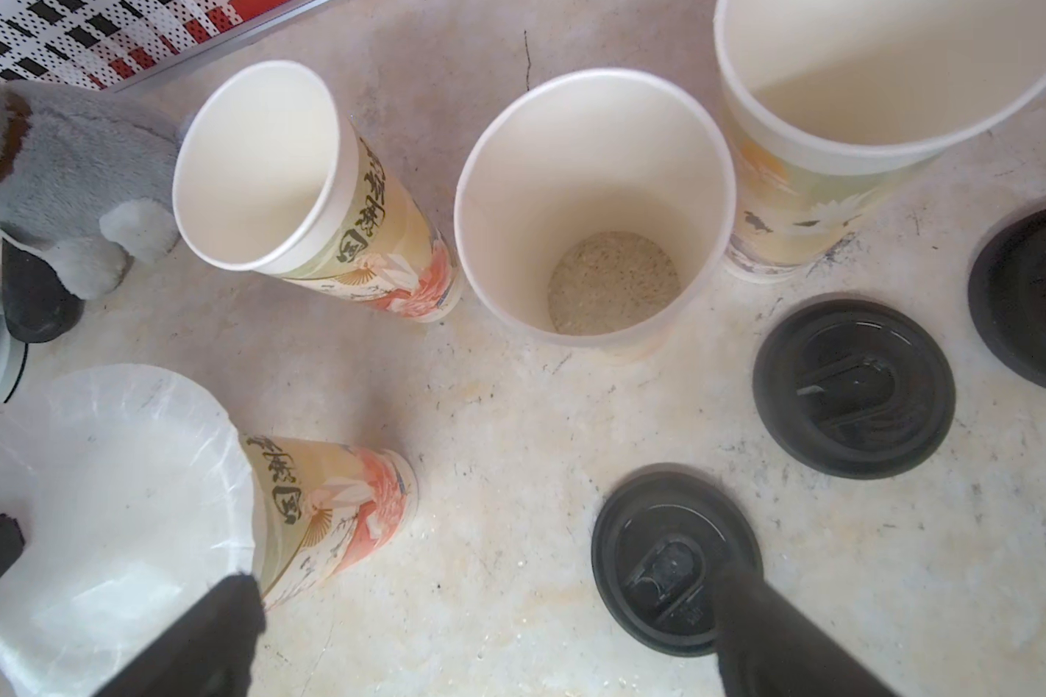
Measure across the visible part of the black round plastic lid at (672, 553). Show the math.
Real size ≈ 8.7 cm
Endpoints: (628, 631), (712, 486)
Size in pixels = √((712 - 628)² + (631 - 486)²) = 168 px
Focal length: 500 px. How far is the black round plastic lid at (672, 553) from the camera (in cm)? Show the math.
Depth = focal length · real size / size in pixels = 500 · 8.7 / 168 = 25.9 cm
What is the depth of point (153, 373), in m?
0.189
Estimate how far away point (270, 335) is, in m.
0.409
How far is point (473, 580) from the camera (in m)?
0.318
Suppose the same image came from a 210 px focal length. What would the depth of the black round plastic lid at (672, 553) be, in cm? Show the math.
Depth = focal length · real size / size in pixels = 210 · 8.7 / 168 = 10.9 cm
